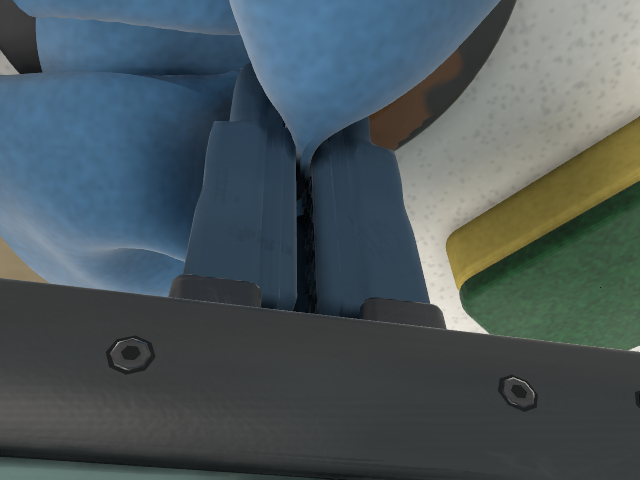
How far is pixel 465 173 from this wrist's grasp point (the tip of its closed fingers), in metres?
0.070

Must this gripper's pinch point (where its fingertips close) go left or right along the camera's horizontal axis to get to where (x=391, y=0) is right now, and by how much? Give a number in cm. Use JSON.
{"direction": "right", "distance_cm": 1.8}

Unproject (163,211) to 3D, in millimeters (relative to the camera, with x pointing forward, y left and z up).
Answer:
(138, 36, 7)

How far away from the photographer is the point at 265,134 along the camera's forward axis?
0.115 metres

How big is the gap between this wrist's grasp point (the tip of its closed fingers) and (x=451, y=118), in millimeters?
56

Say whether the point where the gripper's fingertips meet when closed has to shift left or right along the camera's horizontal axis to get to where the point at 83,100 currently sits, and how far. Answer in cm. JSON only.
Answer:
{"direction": "left", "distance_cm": 4.4}

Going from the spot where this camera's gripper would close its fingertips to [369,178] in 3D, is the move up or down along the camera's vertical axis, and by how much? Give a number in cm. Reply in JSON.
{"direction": "down", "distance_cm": 1.9}

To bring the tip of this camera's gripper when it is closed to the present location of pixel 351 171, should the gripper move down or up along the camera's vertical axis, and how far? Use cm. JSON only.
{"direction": "down", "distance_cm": 1.8}

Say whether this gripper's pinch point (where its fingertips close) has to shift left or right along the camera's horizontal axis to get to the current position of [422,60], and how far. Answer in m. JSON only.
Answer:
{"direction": "right", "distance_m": 0.025}

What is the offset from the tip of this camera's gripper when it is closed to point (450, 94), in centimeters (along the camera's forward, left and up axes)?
(0.4, -4.1, 0.8)

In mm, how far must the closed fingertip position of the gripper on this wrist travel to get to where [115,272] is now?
64

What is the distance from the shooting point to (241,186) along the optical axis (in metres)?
0.101

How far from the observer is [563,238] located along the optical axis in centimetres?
17.3

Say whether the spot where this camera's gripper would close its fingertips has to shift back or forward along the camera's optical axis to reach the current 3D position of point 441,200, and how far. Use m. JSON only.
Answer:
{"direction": "forward", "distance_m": 0.050}

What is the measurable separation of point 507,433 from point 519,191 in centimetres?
14.6

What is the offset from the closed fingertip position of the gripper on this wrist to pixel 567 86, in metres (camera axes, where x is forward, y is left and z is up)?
(0.024, -0.080, 0.015)

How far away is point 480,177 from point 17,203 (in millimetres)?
137

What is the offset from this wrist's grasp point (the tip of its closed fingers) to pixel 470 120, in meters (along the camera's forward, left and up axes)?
(0.030, -0.053, 0.006)

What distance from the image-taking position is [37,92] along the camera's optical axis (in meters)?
0.129

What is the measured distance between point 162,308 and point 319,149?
0.198 ft
